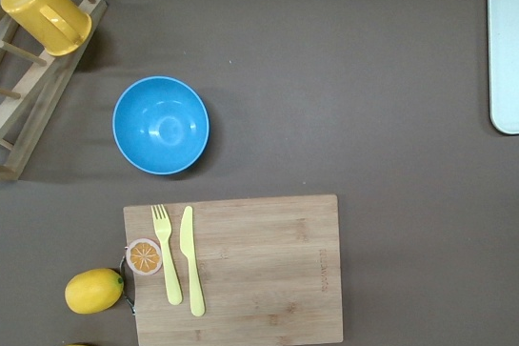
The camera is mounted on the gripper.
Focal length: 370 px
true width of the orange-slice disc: 5.5 cm
